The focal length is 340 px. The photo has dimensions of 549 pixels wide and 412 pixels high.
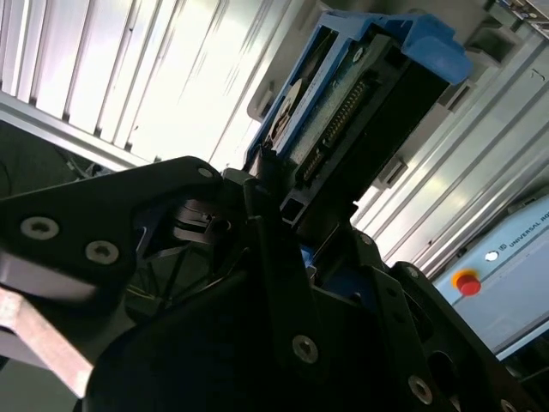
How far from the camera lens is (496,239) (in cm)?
44.8

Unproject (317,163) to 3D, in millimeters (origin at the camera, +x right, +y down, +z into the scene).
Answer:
(16, -14, 119)

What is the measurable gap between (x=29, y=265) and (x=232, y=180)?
0.071m

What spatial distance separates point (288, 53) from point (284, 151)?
0.256 metres

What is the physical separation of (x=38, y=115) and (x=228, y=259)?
0.438m

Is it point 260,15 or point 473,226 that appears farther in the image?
point 473,226

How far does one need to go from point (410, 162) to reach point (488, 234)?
14.7 cm

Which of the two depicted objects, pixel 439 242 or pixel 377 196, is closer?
pixel 377 196

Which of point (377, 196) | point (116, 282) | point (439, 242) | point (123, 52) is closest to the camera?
point (116, 282)

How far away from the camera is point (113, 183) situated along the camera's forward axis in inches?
3.43

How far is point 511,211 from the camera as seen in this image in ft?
1.462

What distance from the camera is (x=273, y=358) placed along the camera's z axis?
6.2 centimetres

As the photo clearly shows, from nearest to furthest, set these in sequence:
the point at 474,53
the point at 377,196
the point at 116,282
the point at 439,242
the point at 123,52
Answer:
1. the point at 116,282
2. the point at 474,53
3. the point at 123,52
4. the point at 377,196
5. the point at 439,242

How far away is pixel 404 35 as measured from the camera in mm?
105

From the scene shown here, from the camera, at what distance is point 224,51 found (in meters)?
0.377

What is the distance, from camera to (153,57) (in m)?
0.382

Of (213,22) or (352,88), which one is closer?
(352,88)

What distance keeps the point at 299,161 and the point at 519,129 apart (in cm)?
41.3

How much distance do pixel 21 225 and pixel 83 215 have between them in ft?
0.038

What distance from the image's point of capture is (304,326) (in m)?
0.070

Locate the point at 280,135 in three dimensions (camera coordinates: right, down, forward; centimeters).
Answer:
(0.4, -3.6, 17.6)

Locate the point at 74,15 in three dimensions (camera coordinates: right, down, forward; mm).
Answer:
(-214, -204, 361)

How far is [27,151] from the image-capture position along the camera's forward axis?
1.348m
